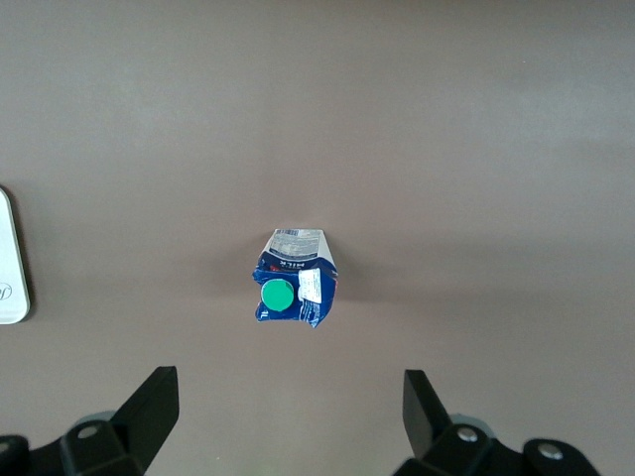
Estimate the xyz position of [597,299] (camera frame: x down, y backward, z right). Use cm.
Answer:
(9.4, -59.2, 43.3)

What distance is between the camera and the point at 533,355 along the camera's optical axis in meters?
0.612

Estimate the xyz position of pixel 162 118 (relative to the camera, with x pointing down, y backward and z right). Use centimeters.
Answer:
(-17.1, -53.8, -22.2)

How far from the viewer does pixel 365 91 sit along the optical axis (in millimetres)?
530

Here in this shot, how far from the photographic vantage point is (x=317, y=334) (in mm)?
606

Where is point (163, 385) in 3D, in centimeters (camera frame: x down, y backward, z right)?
(5.2, -13.6, -5.6)

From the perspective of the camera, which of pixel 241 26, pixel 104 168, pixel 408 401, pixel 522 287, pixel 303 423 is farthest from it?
pixel 303 423

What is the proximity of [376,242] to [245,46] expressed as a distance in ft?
1.082

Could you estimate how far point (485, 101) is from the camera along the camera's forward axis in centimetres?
53.2

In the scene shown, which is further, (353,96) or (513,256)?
(513,256)

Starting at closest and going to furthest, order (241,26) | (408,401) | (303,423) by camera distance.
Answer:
(408,401), (241,26), (303,423)

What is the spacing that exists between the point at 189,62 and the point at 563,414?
80.0cm

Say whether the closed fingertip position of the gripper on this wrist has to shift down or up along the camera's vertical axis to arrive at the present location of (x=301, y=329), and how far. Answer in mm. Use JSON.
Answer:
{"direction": "down", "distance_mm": 82}

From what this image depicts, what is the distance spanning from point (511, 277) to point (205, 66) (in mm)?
541

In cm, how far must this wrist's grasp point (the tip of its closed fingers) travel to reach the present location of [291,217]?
41.5

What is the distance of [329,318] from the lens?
60.0 centimetres

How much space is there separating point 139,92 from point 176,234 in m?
0.205

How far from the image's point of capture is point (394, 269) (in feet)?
1.912

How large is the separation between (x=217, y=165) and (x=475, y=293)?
43.3 centimetres

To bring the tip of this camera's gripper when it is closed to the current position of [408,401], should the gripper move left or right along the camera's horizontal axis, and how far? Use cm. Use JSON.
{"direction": "right", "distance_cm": 4.4}

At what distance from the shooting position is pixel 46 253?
1.902 feet

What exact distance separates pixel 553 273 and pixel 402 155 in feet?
0.975

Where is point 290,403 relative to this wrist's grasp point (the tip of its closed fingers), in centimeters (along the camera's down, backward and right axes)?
(21.0, -46.8, -3.8)

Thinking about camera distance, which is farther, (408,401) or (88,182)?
(88,182)

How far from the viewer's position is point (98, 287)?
590mm

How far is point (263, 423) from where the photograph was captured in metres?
0.640
